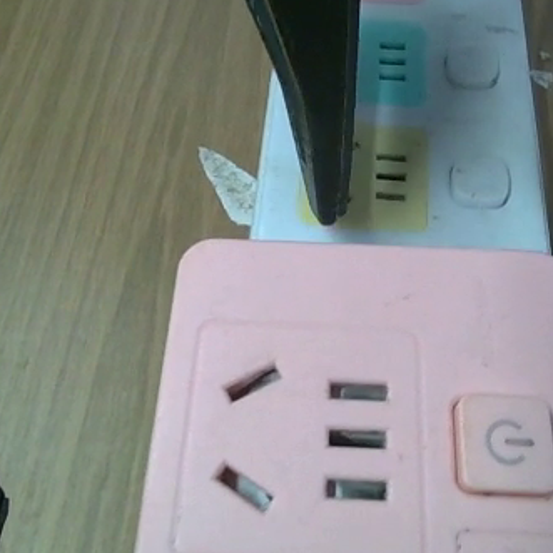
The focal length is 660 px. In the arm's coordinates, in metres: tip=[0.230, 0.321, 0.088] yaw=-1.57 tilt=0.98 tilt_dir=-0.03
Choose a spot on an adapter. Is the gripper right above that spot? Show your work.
Adapter: at (375, 458)
Where the gripper would land: (301, 469)
Error right in the image ≈ 0.009 m
Error up in the image ≈ -0.001 m
Image right, in the arm's axes = (cos(yaw), sin(yaw)) = (cos(-1.57), sin(-1.57)) = (0.001, -1.000)
Image up, in the arm's axes = (-sin(yaw), cos(yaw)) = (1.000, 0.001)
Move = error right × image right + error up × image up = 0.009 × (0.001, -1.000) + (-0.001) × (1.000, 0.001) = (-0.001, -0.009) m
Target = tip + move = (0.230, 0.321) + (-0.001, -0.009) = (0.229, 0.312) m
Length of the move = √((-0.001)² + (-0.009)²) = 0.009 m
Lined up (within 0.02 m)? 0.009 < 0.02, so yes
